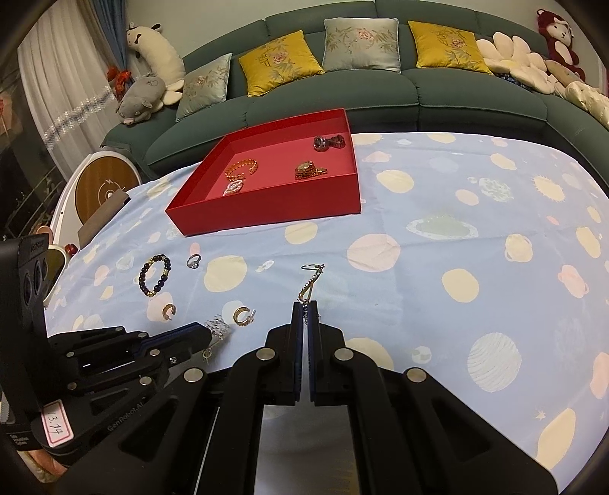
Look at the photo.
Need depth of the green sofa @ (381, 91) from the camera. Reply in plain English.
That's 70.1 centimetres.
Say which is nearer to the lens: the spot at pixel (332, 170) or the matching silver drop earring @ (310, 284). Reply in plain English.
Should be the matching silver drop earring @ (310, 284).
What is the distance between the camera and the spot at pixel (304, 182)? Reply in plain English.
Maybe 21.8 centimetres.
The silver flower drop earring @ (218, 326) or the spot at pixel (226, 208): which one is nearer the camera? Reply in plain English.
It's the silver flower drop earring @ (218, 326).
